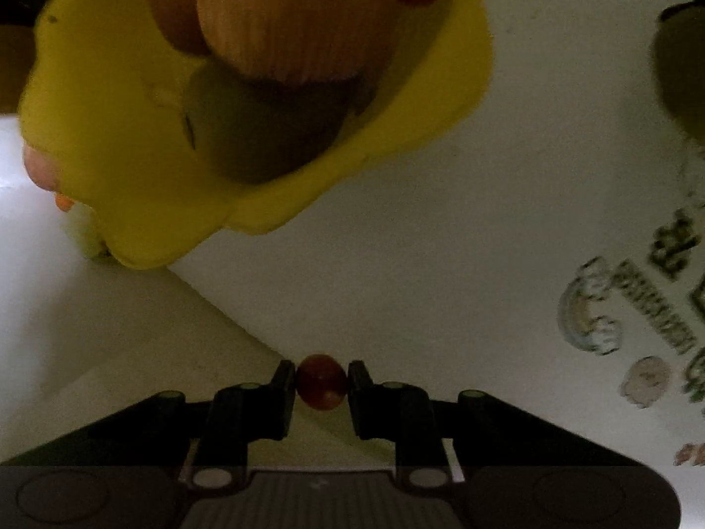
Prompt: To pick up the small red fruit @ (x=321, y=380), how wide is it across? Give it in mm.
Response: about 22 millimetres

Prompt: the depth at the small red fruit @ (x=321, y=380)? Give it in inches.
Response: about 5.3 inches

